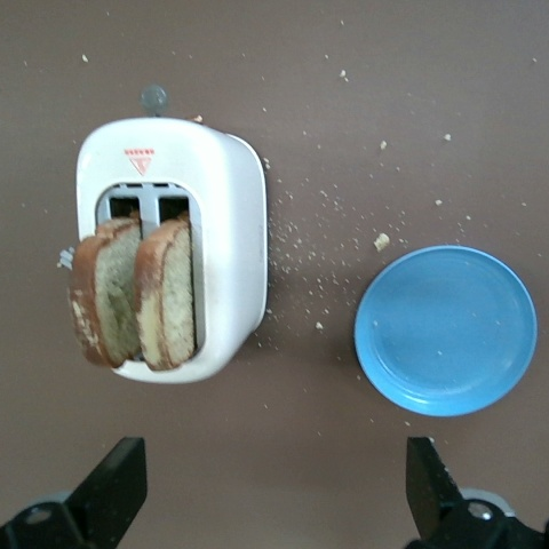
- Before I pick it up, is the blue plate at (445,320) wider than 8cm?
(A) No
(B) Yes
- (B)
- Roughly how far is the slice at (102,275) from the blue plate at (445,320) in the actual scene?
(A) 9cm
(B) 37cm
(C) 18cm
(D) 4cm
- (B)
